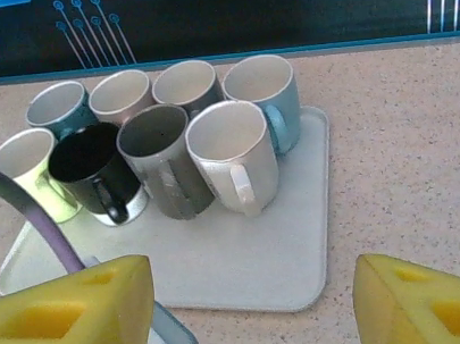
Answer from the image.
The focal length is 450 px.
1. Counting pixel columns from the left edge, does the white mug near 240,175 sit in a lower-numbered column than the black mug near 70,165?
no
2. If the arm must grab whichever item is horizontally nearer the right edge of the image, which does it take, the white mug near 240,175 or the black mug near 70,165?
the white mug
